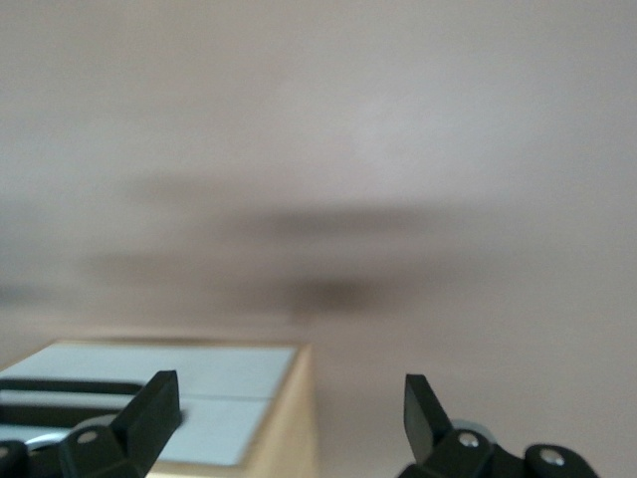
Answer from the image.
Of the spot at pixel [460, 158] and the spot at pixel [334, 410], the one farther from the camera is the spot at pixel [334, 410].
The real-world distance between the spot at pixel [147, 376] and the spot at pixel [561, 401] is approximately 438 millimeters.
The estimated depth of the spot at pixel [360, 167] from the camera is 400 millimeters.
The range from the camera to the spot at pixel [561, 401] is 414 millimeters.
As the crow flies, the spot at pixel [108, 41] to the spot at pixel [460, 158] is 395 millimeters.
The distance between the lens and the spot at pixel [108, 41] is 415 millimeters.
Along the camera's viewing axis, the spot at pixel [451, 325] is 417 millimeters out.
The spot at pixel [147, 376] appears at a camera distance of 386 millimeters.
